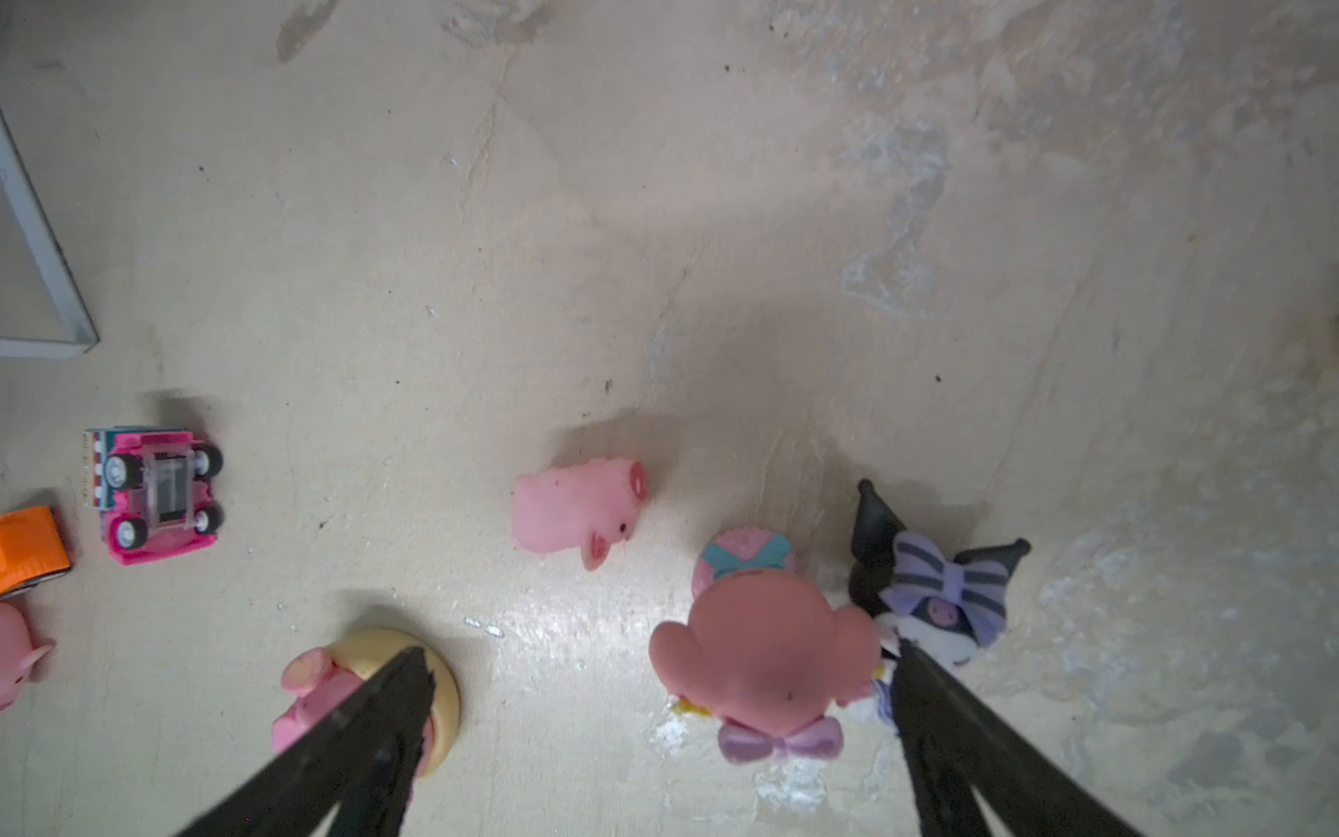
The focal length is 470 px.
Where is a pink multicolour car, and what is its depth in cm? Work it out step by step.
Pixel: (155, 492)
Opposite edges: (154, 428), (155, 560)
Size in pixels = sqrt((155 - 154)^2 + (560 - 428)^2) = 132 px
True size: about 4.9 cm
Distance = focal length * true size / size in pixels = 470 * 4.9 / 132 = 17.4 cm
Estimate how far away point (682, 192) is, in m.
0.165
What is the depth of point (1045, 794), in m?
0.061
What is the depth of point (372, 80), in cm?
18.3
